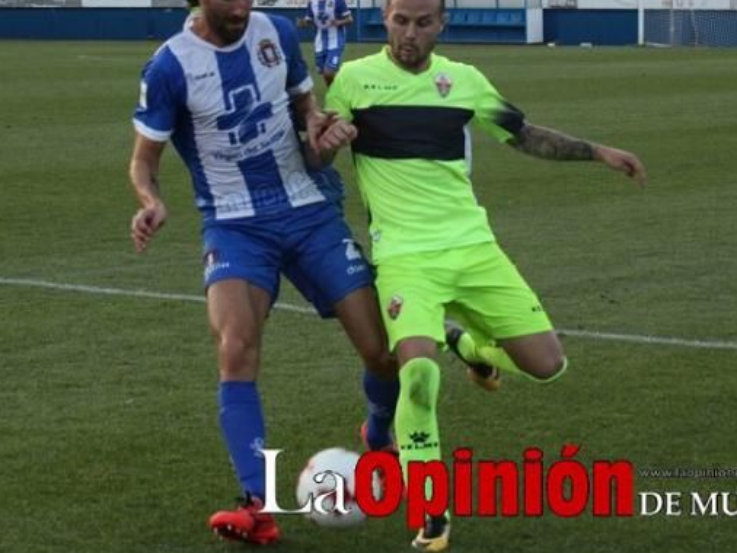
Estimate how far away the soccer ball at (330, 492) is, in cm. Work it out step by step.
Edges: (330, 447), (330, 527)
Real span ≈ 24.7 cm
Span in the image = 527 − 447 = 80 px
Focal length ≈ 2170 px
Distance from the camera = focal length × real span ÷ span in the image = 2170 × 24.7 ÷ 80 = 670.0 cm
